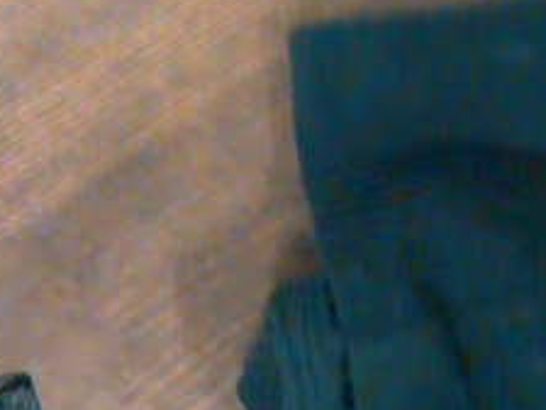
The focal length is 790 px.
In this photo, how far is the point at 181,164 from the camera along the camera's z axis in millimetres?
215

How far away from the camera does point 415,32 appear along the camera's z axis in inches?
8.13

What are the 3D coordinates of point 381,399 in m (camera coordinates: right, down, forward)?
(0.026, 0.044, 0.185)

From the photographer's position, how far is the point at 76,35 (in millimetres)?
221

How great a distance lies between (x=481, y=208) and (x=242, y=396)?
7.5 cm

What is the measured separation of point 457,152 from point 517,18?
41 mm

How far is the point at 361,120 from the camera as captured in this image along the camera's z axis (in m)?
0.21

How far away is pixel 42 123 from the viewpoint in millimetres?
221

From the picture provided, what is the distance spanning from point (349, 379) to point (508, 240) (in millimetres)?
51

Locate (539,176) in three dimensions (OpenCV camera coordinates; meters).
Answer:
(0.069, -0.007, 0.197)

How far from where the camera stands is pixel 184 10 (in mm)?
218

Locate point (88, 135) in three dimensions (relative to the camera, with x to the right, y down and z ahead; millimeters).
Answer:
(-46, -19, 219)

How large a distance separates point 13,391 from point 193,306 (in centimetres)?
11.4

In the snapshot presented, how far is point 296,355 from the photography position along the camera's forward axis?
19.2 centimetres

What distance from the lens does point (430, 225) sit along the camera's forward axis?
19.7 cm

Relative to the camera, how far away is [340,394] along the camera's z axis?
188 millimetres
